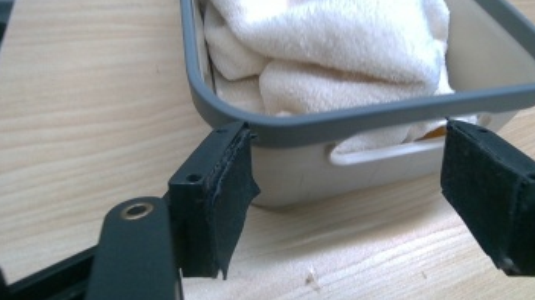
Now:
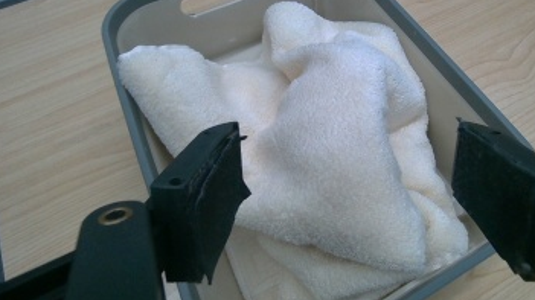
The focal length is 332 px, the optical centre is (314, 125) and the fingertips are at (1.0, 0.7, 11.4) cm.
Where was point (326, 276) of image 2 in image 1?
[330, 90]
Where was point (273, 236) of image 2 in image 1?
[285, 51]
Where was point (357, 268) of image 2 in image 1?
[364, 86]
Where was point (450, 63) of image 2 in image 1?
out of view
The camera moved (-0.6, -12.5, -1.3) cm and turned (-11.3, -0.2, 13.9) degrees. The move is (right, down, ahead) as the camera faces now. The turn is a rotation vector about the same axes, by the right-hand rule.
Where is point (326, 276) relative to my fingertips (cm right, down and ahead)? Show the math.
Match in image 1: (330, 90)
Lens distortion: small
With the camera's turn undone = (330, 90) rotated by (11.3, 0.2, -13.9) degrees = (314, 19)
Parallax in y = 19 - 276 = -257 px
Pixels from centre = 19 - 125 = -106 px
Depth = (focal length · move down - pixels from centre · move ahead) / parallax = (332 · (-12.5) - (-106) · (-1.3)) / (-257) = (-4150 - 137.8) / (-257) = -4287.8 / (-257) = 16.7 cm
Right of the camera = (x - centre x) · depth / focal length = (326 - 314) · 16.7 / 332 = 0.6 cm
Down from the camera = (y - centre y) · depth / focal length = (276 - 125) · 16.7 / 332 = 7.6 cm
From the fingertips = (right, down, depth) - fingertips = (0.6, 7.6, 16.7) - (1.0, 0.7, 11.4) = (-0.4, 6.9, 5.3) cm
Between the fingers? no
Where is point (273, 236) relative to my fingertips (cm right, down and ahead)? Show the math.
Match in image 1: (285, 51)
Lens distortion: small
With the camera's turn undone = (285, 51) rotated by (11.3, 0.2, -13.9) degrees = (258, -11)
Parallax in y = -11 - 236 = -247 px
Pixels from centre = -11 - 125 = -136 px
Depth = (focal length · move down - pixels from centre · move ahead) / parallax = (332 · (-12.5) - (-136) · (-1.3)) / (-247) = (-4150 - 176.8) / (-247) = -4326.8 / (-247) = 17.5 cm
Right of the camera = (x - centre x) · depth / focal length = (273 - 314) · 17.5 / 332 = -2.2 cm
Down from the camera = (y - centre y) · depth / focal length = (236 - 125) · 17.5 / 332 = 5.9 cm
From the fingertips = (right, down, depth) - fingertips = (-2.2, 5.9, 17.5) - (1.0, 0.7, 11.4) = (-3.2, 5.2, 6.1) cm
Between the fingers? no
